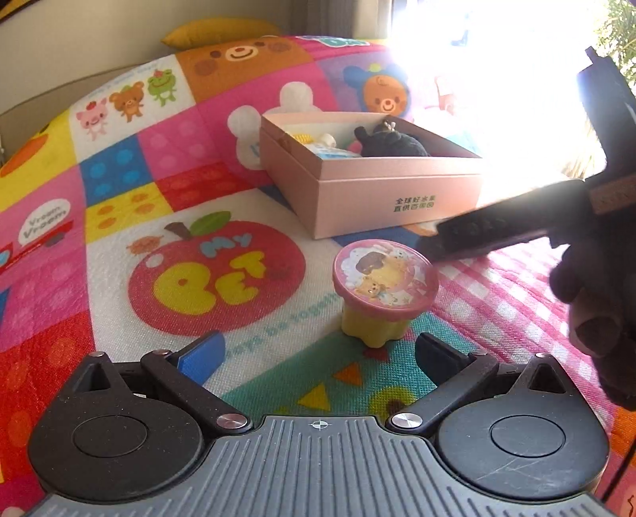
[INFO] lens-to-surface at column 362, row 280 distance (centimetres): 14.1
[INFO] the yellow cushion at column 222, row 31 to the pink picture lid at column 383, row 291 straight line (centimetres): 100.3
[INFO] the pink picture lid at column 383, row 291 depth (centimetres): 13.6
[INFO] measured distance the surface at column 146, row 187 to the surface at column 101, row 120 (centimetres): 15.3
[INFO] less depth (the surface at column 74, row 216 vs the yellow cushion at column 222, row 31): surface at column 74, row 216
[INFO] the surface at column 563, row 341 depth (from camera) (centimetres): 16.3
